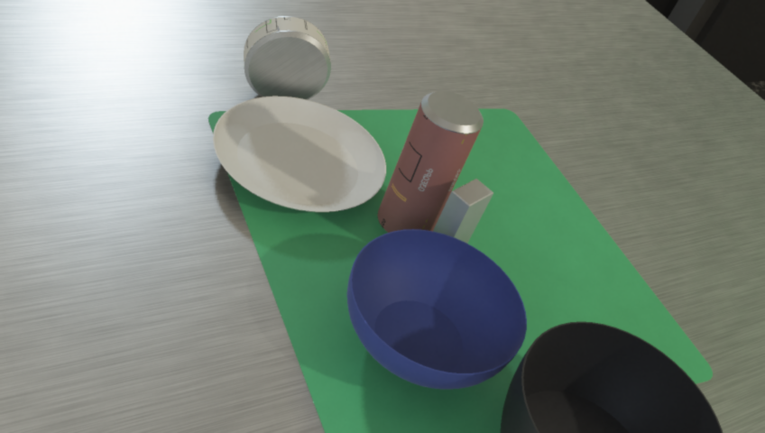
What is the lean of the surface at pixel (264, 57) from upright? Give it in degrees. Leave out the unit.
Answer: 0
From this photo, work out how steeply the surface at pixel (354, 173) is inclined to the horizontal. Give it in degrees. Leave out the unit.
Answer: 2
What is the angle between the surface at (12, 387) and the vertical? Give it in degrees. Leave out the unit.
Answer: 90
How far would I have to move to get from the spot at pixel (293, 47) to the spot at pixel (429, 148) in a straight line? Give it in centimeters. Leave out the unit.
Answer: 20
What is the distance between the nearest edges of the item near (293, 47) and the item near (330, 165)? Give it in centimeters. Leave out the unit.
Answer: 1
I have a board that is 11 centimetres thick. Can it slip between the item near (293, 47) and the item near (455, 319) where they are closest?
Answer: yes
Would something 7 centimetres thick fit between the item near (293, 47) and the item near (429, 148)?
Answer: yes
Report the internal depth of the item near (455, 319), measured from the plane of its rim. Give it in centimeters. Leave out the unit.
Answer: 5
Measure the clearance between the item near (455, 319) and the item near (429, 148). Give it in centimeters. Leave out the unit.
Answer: 4
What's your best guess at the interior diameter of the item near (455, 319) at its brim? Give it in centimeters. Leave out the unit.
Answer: 14
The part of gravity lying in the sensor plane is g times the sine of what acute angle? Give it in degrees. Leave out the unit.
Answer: 49
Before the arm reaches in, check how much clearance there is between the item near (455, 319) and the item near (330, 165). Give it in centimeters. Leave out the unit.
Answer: 7
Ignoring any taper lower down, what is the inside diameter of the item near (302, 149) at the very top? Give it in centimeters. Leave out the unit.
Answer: 16
